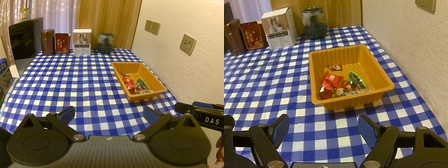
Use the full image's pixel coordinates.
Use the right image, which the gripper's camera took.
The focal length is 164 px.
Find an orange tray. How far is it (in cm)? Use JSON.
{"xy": [378, 67], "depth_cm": 47.3}
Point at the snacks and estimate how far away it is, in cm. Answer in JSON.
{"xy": [333, 78], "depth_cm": 52.0}
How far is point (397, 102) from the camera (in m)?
0.43
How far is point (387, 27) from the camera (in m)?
0.61
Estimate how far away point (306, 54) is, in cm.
73.1
